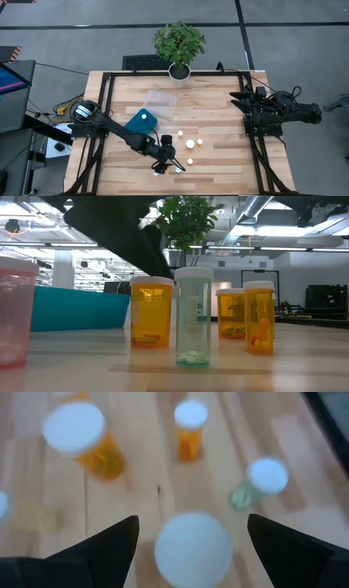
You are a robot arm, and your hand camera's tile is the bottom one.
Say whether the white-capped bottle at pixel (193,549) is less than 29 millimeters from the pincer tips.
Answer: yes
